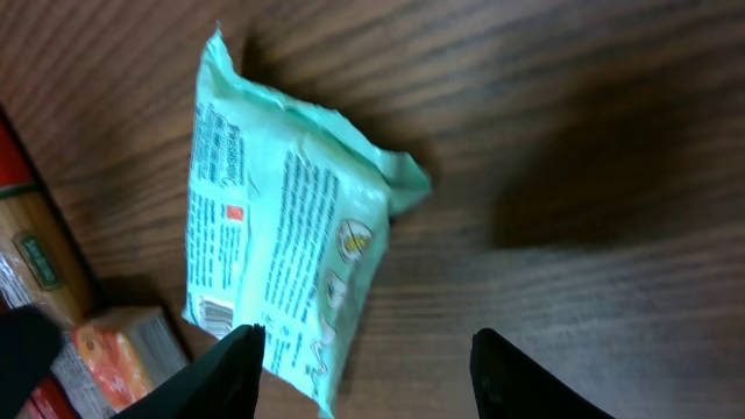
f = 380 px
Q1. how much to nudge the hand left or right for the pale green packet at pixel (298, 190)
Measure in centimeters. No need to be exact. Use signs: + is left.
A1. 2

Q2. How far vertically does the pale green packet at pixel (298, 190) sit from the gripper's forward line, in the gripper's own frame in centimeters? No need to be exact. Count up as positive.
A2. 3

